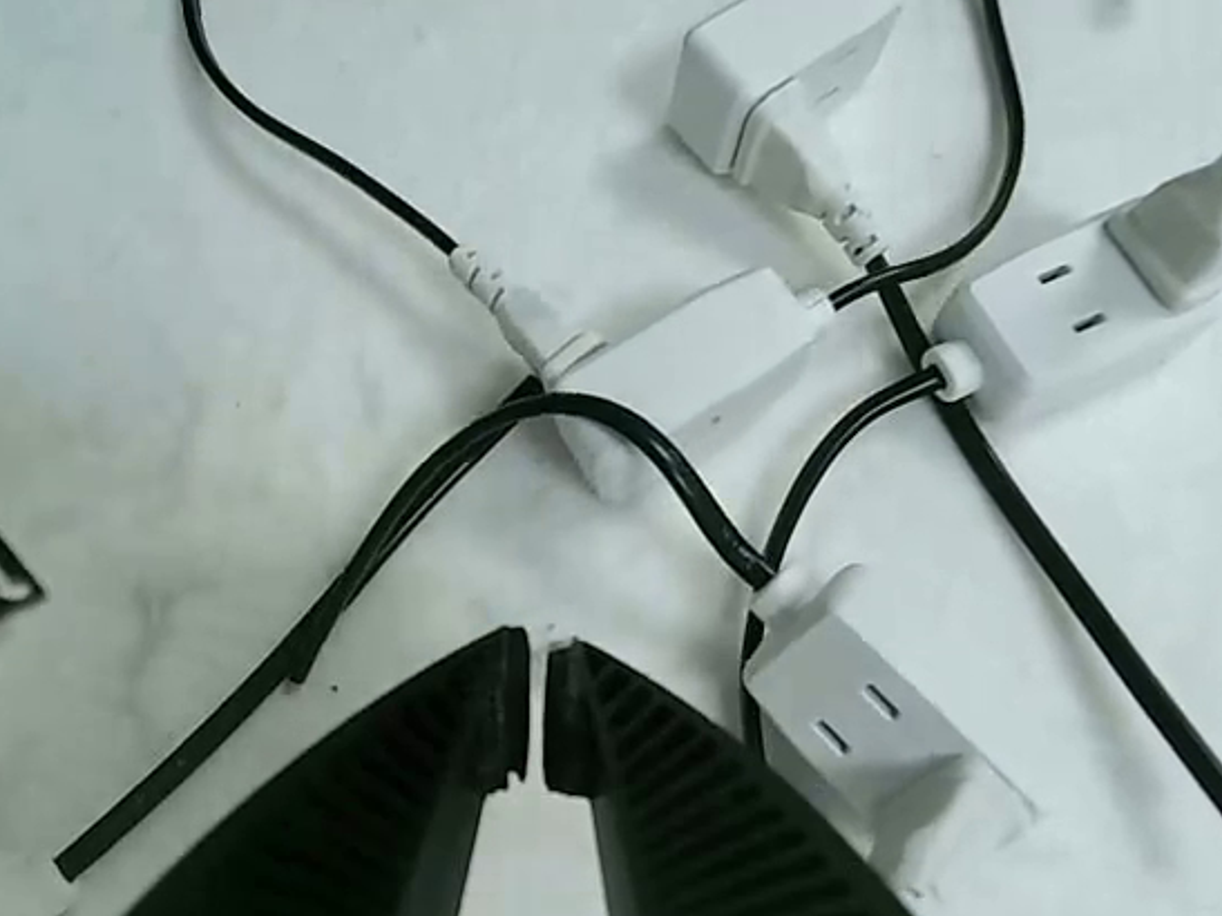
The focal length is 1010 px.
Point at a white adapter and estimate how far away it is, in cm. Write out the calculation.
Position in the image: (861, 745)
Edge pixels: (763, 593), (956, 864)
Size in the image = sqrt((956 - 763)^2 + (864 - 593)^2) = 333 px
Real size ≈ 5.3 cm
Depth = focal length * real size / size in the image = 1010 * 5.3 / 333 = 16.1 cm
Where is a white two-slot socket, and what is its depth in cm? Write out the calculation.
Position in the image: (1064, 322)
Edge pixels: (1039, 247), (1111, 390)
Size in the image = sqrt((1111 - 1039)^2 + (390 - 247)^2) = 160 px
Real size ≈ 3.2 cm
Depth = focal length * real size / size in the image = 1010 * 3.2 / 160 = 20.2 cm
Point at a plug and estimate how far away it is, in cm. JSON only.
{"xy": [1185, 237], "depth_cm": 18.5}
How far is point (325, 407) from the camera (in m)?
0.224
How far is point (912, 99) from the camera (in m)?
0.240
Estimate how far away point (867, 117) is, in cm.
23.9
